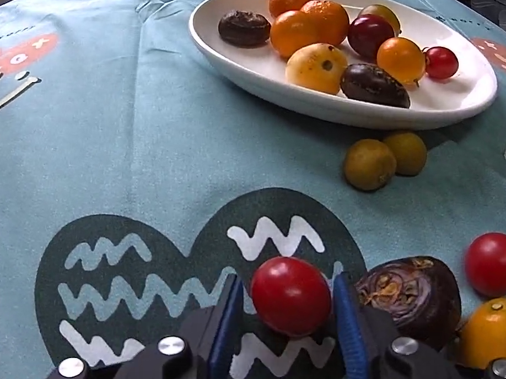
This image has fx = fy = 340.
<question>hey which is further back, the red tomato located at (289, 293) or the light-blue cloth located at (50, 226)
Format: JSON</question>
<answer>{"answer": "light-blue cloth"}</answer>
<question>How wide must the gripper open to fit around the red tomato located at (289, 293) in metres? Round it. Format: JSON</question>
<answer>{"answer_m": 0.03}</answer>
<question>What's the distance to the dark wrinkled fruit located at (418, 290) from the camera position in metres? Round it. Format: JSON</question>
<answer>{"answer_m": 0.12}</answer>
